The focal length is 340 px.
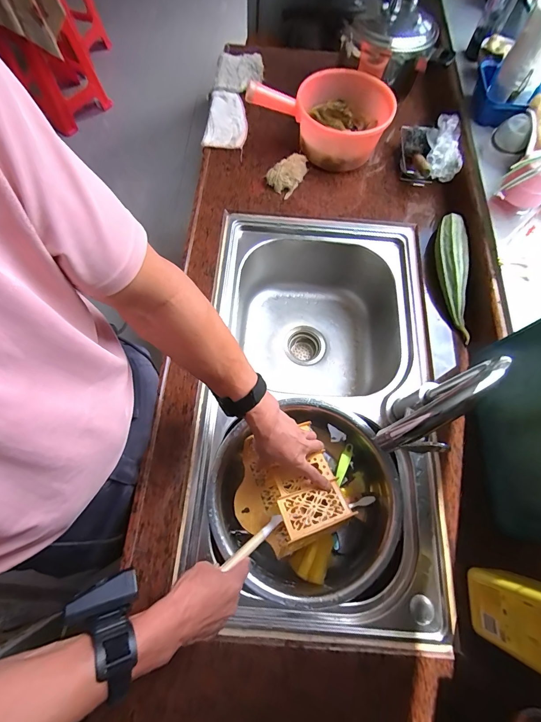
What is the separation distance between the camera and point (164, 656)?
1.147 feet

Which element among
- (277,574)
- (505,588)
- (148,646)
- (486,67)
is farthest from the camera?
(486,67)

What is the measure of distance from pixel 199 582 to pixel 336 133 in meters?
0.85

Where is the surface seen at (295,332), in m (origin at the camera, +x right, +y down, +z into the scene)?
(0.063, -0.074, 0.877)

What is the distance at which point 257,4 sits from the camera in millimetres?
1517

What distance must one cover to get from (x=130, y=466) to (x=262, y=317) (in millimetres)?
524

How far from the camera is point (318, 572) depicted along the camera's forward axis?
1.853ft

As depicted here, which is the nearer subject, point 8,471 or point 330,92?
point 8,471

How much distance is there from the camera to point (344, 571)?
0.57 meters

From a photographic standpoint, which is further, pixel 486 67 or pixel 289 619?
pixel 486 67

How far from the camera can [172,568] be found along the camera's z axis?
0.50 m

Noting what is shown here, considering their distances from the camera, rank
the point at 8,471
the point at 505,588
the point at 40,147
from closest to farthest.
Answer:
the point at 40,147 < the point at 8,471 < the point at 505,588

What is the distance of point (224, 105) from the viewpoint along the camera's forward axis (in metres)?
0.87

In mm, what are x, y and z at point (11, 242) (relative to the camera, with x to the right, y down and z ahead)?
(-178, -81, 227)

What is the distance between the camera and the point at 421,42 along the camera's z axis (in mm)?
766

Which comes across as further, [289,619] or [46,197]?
[289,619]

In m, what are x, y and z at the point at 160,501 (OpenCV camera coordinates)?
(-0.173, 0.221, 0.525)

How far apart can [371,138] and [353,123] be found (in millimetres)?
129

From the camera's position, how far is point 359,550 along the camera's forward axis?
0.60 metres

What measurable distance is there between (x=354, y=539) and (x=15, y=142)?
0.69 m

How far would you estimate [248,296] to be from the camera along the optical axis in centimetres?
85.4

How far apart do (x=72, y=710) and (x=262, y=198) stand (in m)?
0.84

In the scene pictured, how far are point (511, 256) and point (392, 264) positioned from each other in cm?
21.2
